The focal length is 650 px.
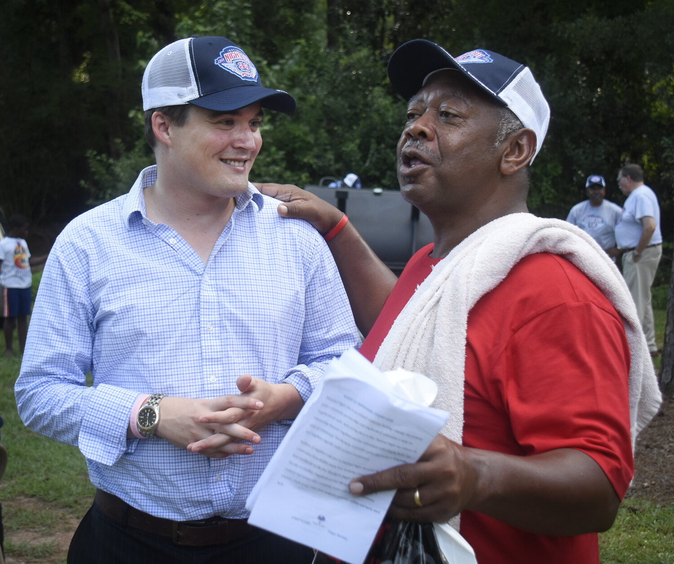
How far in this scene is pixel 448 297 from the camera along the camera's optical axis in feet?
4.93

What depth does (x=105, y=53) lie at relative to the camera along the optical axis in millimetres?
19797

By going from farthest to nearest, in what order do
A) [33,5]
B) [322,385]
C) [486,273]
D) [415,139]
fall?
[33,5] → [415,139] → [486,273] → [322,385]

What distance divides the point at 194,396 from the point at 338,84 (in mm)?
9840

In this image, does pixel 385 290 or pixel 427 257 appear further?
pixel 385 290

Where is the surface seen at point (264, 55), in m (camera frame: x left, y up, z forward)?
(1.40, 4.37, 12.60)

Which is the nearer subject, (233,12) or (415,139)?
(415,139)

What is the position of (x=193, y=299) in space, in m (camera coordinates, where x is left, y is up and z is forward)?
(0.43, -0.05, 1.97)

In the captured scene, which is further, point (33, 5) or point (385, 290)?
point (33, 5)

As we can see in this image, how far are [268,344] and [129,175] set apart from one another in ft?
29.2

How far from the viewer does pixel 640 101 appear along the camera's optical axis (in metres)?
13.5

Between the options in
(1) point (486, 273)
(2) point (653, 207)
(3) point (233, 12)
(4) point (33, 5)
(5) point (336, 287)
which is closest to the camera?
(1) point (486, 273)

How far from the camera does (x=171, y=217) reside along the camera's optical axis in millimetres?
2100

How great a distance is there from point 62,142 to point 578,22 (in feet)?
54.4

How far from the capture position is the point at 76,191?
73.5 feet

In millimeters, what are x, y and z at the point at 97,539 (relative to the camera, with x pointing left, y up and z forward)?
(729, -784, 1992)

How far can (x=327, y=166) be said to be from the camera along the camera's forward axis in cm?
970

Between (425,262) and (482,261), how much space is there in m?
0.54

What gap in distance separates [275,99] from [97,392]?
1087 millimetres

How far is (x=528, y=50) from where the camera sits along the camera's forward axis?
45.5 ft

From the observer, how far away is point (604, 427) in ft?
4.14

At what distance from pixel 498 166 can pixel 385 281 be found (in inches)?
29.4

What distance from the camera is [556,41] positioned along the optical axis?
13797 mm
